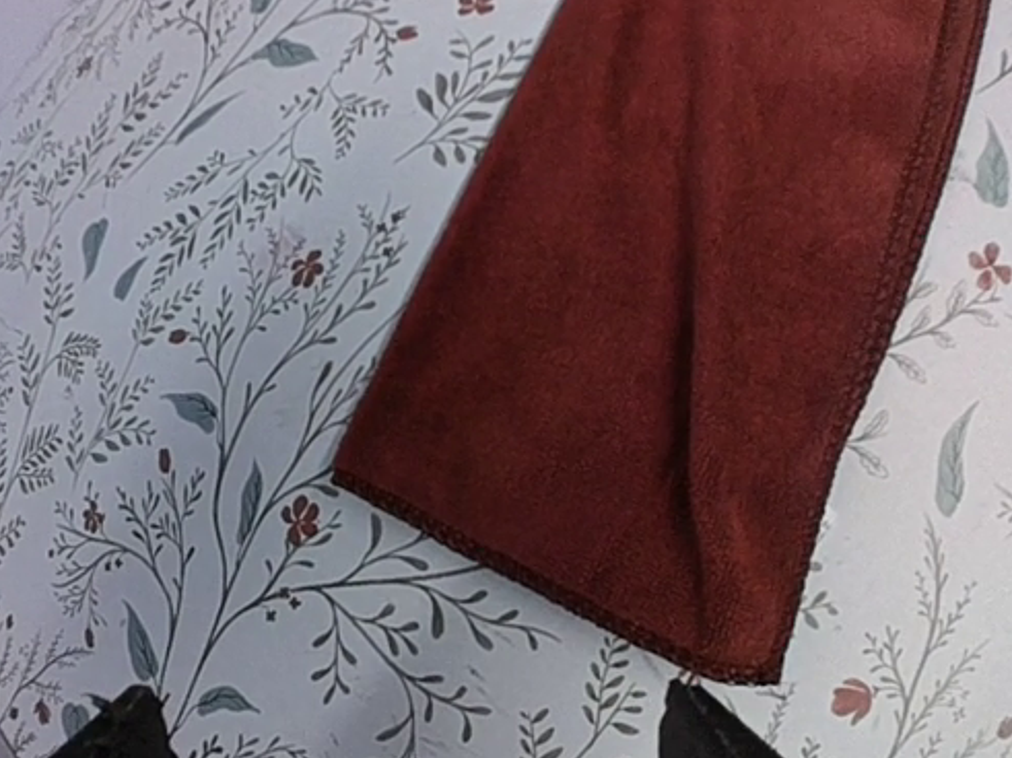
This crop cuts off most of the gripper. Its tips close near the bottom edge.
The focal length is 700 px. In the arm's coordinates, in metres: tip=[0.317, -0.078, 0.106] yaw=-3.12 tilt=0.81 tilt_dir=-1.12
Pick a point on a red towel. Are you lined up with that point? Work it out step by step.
Red towel: at (613, 402)
Spot straight below the gripper: (562, 648)
Error right in the picture ≈ 0.018 m
Error up in the picture ≈ 0.068 m
Picture right, in the arm's axes = (cos(yaw), sin(yaw)) = (cos(-3.12), sin(-3.12)) = (-1.000, -0.022)
Picture up, in the arm's axes = (-sin(yaw), cos(yaw)) = (0.022, -1.000)
Move = error right * picture right + error up * picture up = 0.018 * (-1.000, -0.022) + 0.068 * (0.022, -1.000) = (-0.017, -0.068) m
New position = tip + move = (0.317, -0.078) + (-0.017, -0.068) = (0.300, -0.146) m
Length of the move = sqrt((-0.017)^2 + (-0.068)^2) = 0.070 m
Lined up (within 0.02 m)? 0.070 >= 0.02, so no
